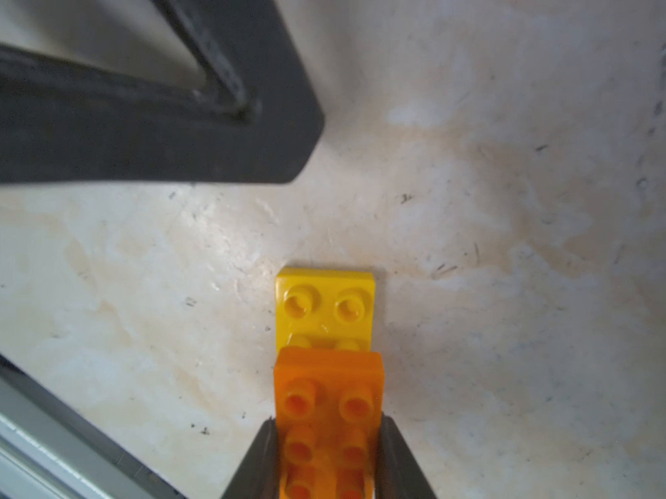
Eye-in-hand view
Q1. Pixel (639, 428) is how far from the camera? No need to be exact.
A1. ~0.10 meters.

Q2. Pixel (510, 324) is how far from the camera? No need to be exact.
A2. ~0.10 meters.

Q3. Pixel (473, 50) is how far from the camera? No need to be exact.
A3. ~0.08 meters.

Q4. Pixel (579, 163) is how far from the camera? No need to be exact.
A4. ~0.08 meters.

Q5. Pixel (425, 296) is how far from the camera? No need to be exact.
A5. ~0.09 meters.

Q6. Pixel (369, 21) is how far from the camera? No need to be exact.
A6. ~0.08 meters.

